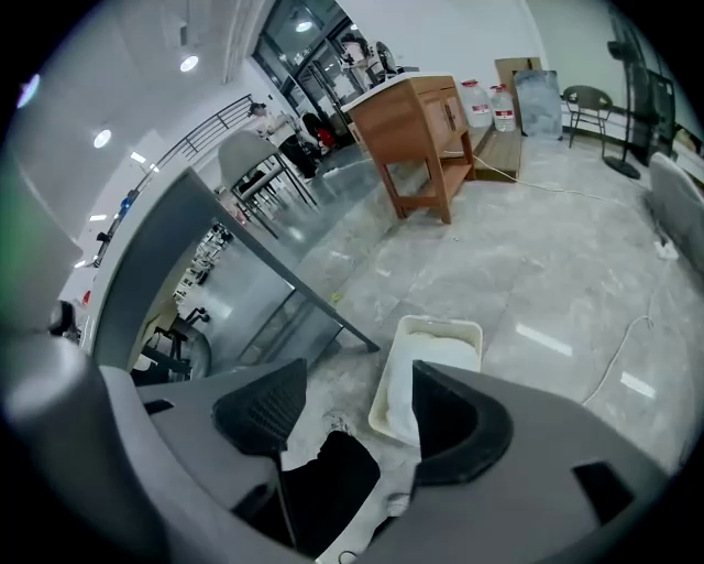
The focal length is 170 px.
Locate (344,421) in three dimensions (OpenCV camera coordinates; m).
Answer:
(-0.036, 0.555, 0.536)

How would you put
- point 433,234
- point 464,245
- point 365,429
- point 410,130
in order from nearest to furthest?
point 365,429, point 410,130, point 464,245, point 433,234

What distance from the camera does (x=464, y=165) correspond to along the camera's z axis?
2.992 ft

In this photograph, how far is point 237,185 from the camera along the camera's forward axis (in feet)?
3.228

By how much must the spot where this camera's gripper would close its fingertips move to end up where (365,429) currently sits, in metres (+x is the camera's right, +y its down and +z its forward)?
(0.050, 0.495, 0.382)

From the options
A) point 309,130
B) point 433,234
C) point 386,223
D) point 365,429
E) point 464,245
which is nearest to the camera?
point 365,429

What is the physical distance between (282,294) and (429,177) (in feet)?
4.813

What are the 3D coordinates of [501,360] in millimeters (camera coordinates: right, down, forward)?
(486, 266, 408)

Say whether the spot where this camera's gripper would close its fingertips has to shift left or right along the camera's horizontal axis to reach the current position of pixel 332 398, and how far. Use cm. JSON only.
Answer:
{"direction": "left", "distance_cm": 8.4}

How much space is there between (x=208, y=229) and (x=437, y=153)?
2.825ft

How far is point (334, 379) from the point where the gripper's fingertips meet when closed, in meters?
0.684

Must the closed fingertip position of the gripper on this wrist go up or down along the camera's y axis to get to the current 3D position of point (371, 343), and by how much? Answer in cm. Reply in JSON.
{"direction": "down", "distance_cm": 18.7}

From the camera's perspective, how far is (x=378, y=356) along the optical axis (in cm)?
64.1

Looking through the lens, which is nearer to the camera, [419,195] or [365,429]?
[365,429]

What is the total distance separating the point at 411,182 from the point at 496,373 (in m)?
1.259

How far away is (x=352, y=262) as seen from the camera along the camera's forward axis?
39.39 inches

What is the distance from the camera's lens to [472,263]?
0.659 meters

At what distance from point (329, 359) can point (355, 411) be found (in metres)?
0.264

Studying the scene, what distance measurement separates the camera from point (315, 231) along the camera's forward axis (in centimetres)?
95.1

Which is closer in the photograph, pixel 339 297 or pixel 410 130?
pixel 410 130

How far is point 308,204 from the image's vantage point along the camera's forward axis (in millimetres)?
1481

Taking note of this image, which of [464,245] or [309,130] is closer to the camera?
[464,245]

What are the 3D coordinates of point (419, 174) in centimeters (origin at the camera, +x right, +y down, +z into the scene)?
(51.8, -83.5, 113.1)

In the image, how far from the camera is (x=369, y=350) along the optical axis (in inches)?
26.58

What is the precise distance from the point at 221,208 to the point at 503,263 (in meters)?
0.939

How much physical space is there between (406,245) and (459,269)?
1.119 ft

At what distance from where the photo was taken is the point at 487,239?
0.678 m
